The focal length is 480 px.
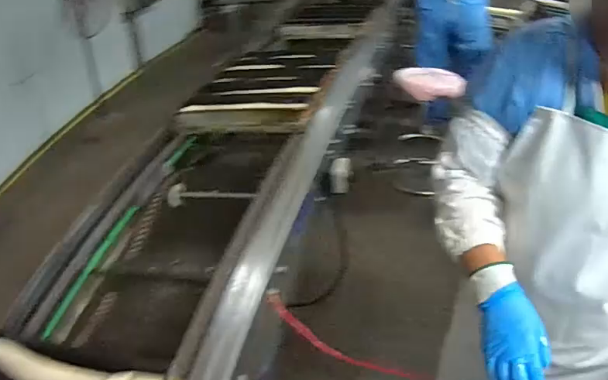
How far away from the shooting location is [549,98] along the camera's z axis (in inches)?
23.17

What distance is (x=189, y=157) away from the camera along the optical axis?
1.304m

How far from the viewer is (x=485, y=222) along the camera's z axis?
2.099 feet

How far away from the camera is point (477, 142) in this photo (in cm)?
66.0

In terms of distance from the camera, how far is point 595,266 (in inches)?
22.73

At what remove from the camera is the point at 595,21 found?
0.534 meters

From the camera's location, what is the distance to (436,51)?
7.765 ft

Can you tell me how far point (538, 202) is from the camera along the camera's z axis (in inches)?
24.21

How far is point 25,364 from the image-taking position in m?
0.637
